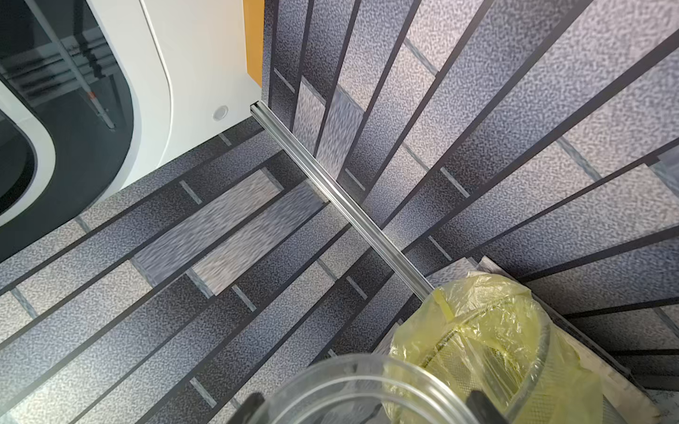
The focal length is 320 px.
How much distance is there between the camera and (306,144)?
881 mm

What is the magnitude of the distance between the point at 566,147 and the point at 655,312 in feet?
0.89

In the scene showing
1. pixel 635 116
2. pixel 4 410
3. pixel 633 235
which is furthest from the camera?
pixel 4 410

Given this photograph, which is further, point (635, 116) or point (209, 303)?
point (209, 303)

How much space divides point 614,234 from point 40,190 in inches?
97.33

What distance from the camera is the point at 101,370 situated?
62.2 centimetres

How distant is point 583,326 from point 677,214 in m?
0.27

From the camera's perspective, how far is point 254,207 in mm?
815

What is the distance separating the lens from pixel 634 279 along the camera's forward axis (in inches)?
16.63

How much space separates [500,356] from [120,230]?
0.78m

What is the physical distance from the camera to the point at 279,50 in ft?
2.42

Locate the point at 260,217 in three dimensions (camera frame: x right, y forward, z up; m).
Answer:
(-0.194, 0.809, -0.015)

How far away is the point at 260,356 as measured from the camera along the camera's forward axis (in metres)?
0.69

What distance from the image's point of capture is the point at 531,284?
0.57 metres

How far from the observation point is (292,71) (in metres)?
0.74

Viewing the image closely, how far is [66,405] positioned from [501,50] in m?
0.89

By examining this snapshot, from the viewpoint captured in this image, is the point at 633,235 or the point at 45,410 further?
the point at 45,410

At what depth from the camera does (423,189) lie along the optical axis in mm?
645

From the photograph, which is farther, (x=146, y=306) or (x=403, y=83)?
(x=146, y=306)

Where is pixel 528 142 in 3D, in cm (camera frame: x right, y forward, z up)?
(26.9, 43.6, 9.1)

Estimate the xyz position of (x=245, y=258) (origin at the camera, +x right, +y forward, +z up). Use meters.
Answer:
(-0.219, 0.763, -0.104)

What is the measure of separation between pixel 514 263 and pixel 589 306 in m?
0.13

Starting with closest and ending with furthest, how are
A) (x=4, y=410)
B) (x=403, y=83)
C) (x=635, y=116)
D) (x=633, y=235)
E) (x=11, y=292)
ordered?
1. (x=635, y=116)
2. (x=633, y=235)
3. (x=403, y=83)
4. (x=4, y=410)
5. (x=11, y=292)
